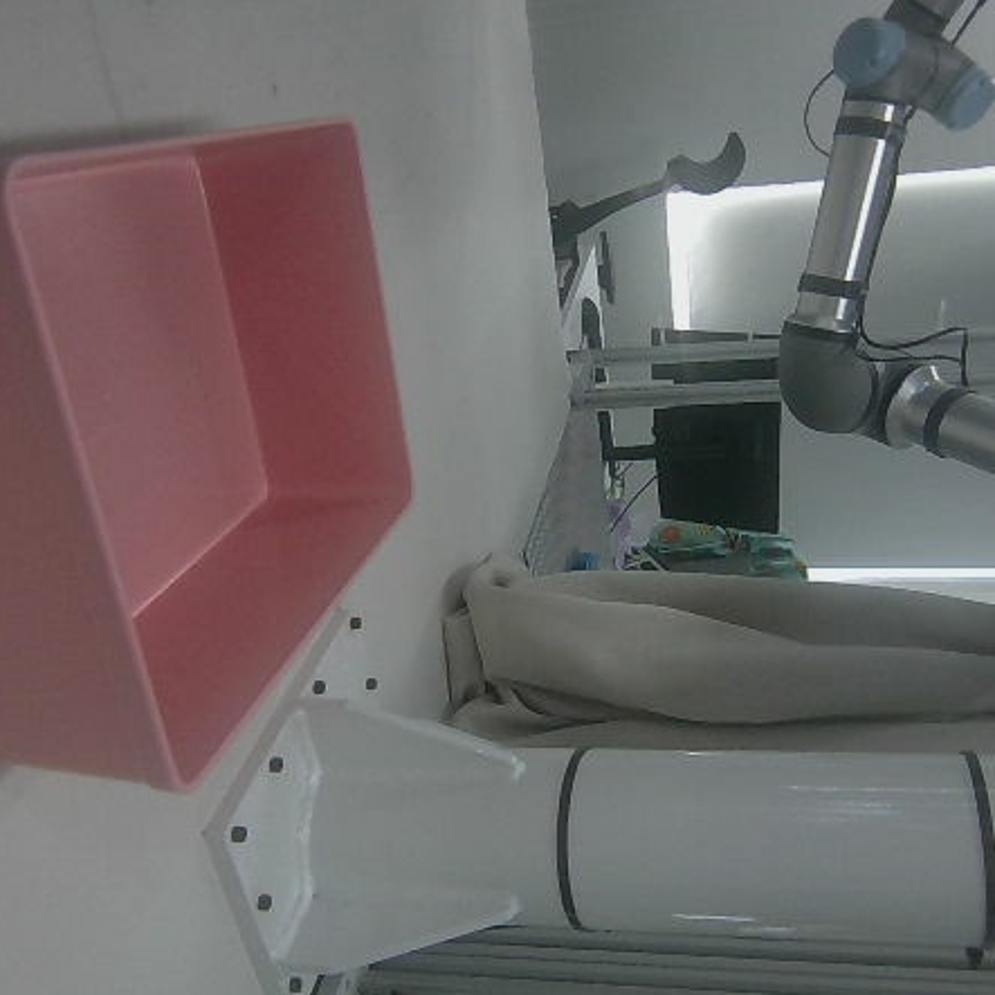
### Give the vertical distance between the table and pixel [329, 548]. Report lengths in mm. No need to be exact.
about 76mm

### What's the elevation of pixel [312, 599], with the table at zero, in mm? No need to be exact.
about 91mm

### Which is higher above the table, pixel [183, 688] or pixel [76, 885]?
pixel [183, 688]

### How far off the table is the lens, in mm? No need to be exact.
about 321mm

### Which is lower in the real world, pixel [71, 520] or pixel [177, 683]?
pixel [177, 683]

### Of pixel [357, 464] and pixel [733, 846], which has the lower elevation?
pixel [357, 464]

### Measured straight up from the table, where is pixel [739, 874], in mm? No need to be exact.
about 306mm

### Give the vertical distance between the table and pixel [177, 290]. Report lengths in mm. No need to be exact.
about 0mm

